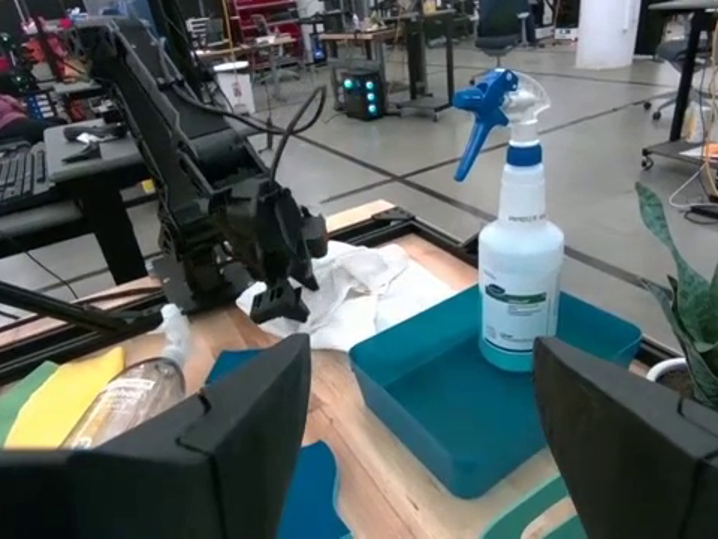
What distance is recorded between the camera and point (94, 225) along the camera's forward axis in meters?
1.121

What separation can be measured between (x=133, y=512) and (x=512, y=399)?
1.701ft

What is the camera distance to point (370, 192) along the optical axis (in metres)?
3.535

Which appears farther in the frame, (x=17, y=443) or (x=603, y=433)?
(x=17, y=443)

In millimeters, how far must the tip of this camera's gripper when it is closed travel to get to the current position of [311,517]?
366

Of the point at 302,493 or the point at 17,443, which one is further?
the point at 17,443

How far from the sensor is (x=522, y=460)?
1.423 ft

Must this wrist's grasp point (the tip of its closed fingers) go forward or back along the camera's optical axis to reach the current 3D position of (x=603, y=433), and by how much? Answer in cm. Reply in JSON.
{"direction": "back", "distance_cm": 3.2}

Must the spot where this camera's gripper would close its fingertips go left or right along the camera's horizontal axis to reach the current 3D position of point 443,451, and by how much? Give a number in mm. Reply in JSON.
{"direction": "right", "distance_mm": 55}

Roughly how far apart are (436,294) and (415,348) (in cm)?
16.1

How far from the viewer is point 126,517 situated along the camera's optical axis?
4.3cm

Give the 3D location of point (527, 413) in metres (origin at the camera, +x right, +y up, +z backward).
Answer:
(0.174, -0.149, -0.495)

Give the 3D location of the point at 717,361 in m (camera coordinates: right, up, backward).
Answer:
(0.257, -0.066, -0.337)

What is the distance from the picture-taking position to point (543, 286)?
0.489 m

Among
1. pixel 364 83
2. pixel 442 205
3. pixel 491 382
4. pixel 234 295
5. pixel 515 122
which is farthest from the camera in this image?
pixel 364 83

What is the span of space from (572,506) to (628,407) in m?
0.294

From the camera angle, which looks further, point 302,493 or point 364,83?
point 364,83

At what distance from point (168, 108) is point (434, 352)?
1.373 ft

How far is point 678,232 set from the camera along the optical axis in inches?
100.02

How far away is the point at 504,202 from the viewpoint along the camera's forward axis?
479mm

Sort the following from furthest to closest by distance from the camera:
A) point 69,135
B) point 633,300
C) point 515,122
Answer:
1. point 633,300
2. point 69,135
3. point 515,122

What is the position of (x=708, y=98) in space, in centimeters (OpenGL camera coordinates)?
(255.7, 125.3, -344.9)

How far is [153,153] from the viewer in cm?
65.1

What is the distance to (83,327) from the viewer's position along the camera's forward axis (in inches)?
27.74

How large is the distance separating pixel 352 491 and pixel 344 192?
3245 mm

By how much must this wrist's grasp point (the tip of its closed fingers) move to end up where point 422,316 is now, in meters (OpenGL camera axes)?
(0.059, -0.035, -0.447)

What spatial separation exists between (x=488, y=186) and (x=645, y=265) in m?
1.336
